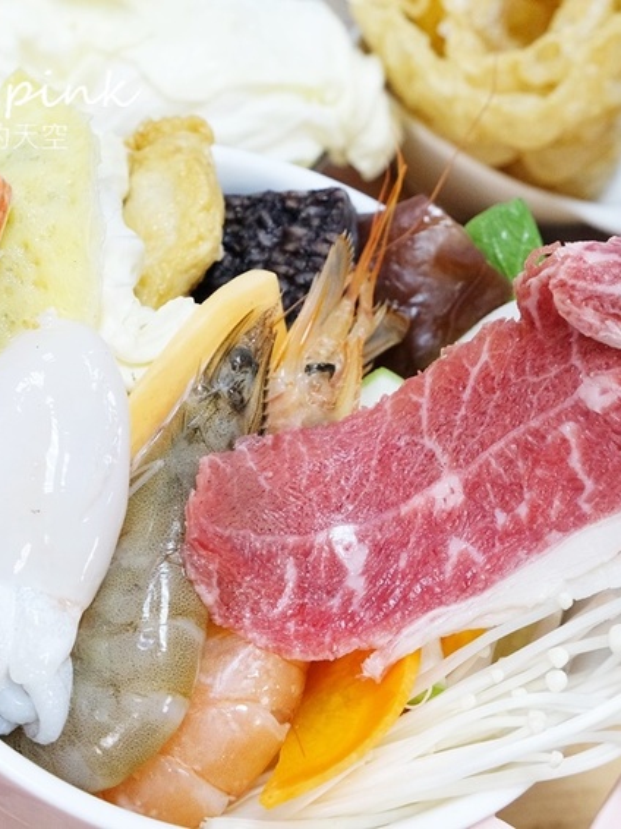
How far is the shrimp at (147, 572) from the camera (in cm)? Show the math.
Edge pixels: (276, 313), (67, 782)
Actual size ≈ 10.4 cm
Size in the image = √((276 - 67)² + (782 - 313)²) = 513 px
Focal length ≈ 1310 px
Distance = focal length · actual size / size in the image = 1310 · 10.4 / 513 = 26.6 cm
